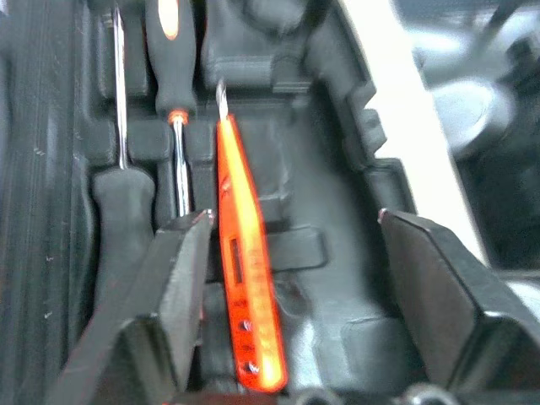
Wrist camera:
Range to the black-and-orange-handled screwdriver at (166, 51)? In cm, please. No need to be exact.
about 15 cm
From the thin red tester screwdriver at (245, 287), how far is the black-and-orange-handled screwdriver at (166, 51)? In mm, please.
about 112 mm
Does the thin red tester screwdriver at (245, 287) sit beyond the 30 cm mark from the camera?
no
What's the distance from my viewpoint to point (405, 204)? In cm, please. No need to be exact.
about 15 cm
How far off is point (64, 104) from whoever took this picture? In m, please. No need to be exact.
about 0.13 m
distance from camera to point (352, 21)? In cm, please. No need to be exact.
about 18 cm
